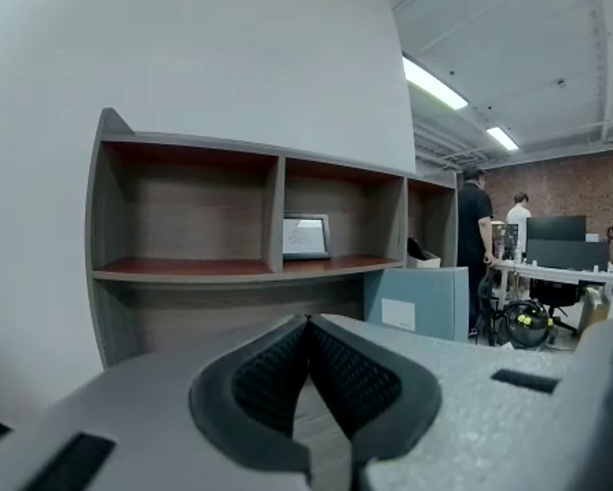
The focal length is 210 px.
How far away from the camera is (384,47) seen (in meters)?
0.564

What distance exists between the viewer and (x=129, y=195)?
1.094 feet

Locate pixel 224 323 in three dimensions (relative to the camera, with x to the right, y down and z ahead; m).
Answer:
(-0.183, 0.181, 0.446)

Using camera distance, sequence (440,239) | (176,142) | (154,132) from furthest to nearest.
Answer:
(440,239) → (154,132) → (176,142)

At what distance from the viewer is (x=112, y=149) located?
0.244 meters

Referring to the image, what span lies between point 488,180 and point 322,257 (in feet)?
16.975

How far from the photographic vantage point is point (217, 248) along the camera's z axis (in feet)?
1.386

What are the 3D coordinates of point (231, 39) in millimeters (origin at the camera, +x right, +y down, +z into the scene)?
(-194, -526, 360)

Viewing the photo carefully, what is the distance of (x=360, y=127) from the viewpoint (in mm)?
547

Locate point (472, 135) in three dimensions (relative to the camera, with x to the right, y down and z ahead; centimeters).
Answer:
(299.0, -185.7, 280.9)

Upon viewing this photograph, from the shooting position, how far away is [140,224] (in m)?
0.353

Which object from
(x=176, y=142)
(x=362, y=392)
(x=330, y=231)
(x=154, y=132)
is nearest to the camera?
(x=362, y=392)

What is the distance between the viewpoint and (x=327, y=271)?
39.0cm

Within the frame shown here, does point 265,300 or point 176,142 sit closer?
point 176,142

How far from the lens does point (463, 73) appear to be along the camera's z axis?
146.9 centimetres

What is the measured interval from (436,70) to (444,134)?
1.678 metres

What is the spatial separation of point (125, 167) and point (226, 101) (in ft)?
0.865

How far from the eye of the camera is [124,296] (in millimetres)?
336

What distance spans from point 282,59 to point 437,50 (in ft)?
6.678

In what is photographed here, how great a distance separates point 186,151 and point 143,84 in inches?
10.07

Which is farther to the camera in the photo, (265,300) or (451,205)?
(451,205)

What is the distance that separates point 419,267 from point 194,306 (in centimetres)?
54.0

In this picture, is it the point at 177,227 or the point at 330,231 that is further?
the point at 330,231
